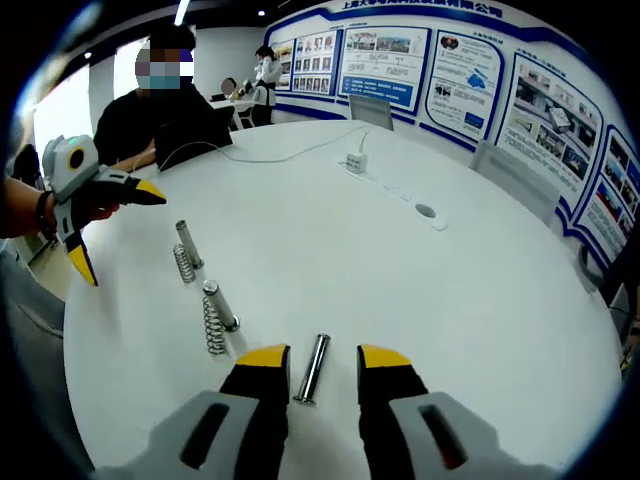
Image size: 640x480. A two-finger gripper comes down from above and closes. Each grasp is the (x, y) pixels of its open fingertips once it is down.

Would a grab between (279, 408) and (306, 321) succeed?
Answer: No

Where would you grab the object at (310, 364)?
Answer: [[300, 414], [324, 326]]

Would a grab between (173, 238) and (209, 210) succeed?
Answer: No

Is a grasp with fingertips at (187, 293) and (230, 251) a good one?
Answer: No

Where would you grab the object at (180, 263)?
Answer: [[167, 261], [203, 229]]

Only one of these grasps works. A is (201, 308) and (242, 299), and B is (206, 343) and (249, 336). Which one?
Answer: A

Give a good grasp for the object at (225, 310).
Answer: [[201, 308], [241, 298]]

